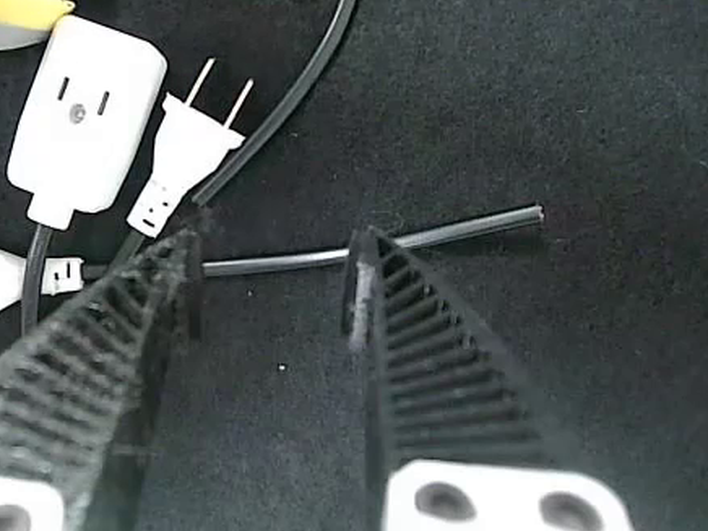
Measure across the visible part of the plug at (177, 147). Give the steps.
True span ≈ 1.9 cm
Opposite edges: (154, 140), (221, 161)
Span in pixels = √((221 − 154)² + (161 − 140)²) = 70 px
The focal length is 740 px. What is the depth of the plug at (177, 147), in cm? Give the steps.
Distance = focal length × true span ÷ span in pixels = 740 × 1.9 ÷ 70 = 20.1 cm
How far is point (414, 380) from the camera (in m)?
0.094
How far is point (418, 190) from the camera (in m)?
0.204
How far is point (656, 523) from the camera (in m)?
0.193
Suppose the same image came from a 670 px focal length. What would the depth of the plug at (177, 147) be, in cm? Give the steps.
Distance = focal length × true span ÷ span in pixels = 670 × 1.9 ÷ 70 = 18.2 cm
